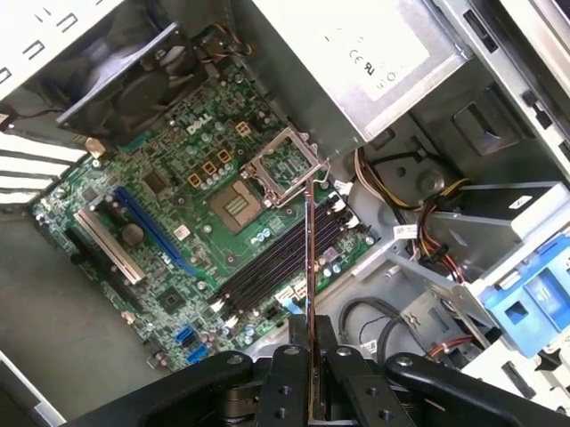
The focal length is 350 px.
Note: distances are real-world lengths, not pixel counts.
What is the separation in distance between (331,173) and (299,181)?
0.151 ft

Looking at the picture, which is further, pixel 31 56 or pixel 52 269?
pixel 52 269

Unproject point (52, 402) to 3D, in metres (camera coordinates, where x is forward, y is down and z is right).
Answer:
(0.229, 0.122, -0.154)

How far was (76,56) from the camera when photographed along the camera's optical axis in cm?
19.0

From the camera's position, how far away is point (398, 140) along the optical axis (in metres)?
0.358

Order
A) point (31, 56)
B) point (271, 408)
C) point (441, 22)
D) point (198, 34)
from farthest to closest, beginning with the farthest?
point (198, 34)
point (441, 22)
point (31, 56)
point (271, 408)

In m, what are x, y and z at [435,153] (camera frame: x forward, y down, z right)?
(0.362, -0.067, 0.155)

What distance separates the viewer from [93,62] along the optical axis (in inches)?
7.76

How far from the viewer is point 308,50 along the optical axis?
7.89 inches

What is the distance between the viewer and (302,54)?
0.658ft

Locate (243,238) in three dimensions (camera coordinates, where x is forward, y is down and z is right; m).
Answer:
(0.348, 0.021, -0.042)

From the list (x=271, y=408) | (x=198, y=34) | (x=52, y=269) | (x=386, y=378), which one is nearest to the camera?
(x=271, y=408)

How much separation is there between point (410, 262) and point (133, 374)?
0.260 metres

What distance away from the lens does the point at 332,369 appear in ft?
0.352

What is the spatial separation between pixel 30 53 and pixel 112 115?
0.058m

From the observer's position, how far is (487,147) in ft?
0.686

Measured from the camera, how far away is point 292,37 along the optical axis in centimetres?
19.9

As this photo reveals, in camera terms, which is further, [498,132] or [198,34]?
[198,34]

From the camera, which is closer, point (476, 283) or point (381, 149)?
point (476, 283)

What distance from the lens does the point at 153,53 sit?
0.669 feet

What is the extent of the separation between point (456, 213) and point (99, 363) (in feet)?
1.034

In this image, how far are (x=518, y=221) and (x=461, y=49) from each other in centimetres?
10.8

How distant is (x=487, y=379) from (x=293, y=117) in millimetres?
252
